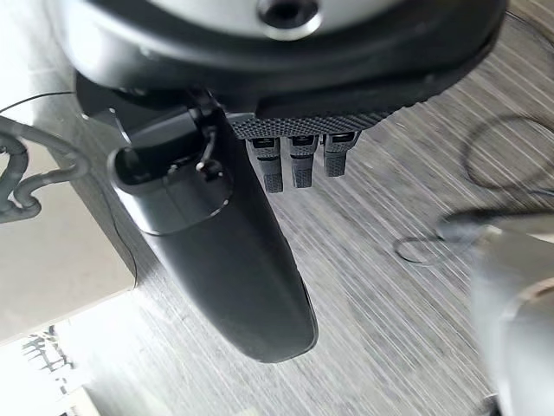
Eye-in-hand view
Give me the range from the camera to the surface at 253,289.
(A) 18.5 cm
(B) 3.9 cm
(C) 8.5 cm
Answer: C
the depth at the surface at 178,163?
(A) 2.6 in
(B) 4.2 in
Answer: A
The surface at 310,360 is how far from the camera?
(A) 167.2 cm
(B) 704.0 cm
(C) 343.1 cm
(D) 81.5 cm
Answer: D
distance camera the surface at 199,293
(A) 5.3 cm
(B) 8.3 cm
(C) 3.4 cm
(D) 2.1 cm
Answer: B
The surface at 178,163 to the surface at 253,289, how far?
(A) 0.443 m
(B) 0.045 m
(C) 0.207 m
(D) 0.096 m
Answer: B
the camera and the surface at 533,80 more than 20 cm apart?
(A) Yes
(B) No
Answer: A
